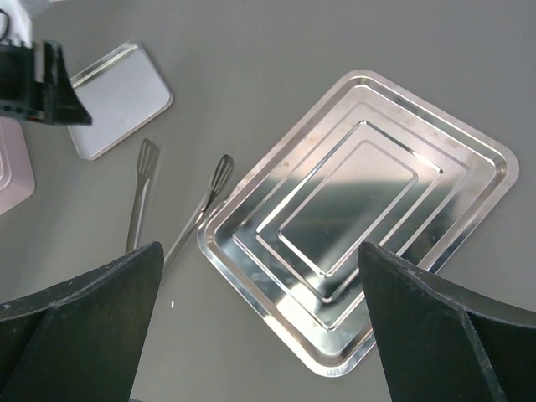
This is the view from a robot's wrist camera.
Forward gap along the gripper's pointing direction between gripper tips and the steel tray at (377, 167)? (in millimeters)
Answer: roughly 230 millimeters
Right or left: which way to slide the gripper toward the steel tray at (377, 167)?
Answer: right
